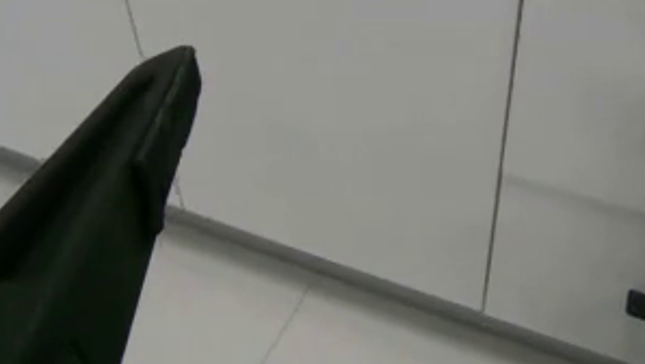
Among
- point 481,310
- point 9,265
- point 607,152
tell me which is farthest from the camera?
point 481,310

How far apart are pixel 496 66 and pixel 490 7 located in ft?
0.17

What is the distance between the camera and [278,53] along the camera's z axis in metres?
0.63

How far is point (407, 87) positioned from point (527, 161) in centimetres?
11.8

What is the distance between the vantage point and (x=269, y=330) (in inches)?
33.58

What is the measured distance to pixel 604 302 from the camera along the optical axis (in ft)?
2.13

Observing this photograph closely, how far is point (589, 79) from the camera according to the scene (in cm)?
50.8

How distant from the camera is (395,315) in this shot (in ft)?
2.77

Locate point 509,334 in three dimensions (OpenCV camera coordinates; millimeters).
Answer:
(212, 173, 803)

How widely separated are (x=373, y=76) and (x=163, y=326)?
1.415 ft

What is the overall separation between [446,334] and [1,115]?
58.3cm

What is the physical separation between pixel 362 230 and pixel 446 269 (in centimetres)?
9.4

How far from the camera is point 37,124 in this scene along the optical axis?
0.87 meters

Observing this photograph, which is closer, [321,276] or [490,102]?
[490,102]

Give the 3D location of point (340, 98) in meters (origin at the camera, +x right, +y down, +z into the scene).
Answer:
(0.017, -0.074, 0.633)

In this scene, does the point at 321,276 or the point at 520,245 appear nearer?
the point at 520,245

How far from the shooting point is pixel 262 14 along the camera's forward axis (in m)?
0.61

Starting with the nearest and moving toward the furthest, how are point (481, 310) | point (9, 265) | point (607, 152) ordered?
point (9, 265), point (607, 152), point (481, 310)

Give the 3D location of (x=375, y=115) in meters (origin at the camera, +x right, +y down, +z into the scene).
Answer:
(0.048, -0.058, 0.629)

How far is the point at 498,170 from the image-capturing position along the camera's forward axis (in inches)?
23.80

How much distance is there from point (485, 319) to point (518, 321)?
86mm

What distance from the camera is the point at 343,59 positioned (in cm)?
60.4

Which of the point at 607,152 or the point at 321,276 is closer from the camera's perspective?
the point at 607,152
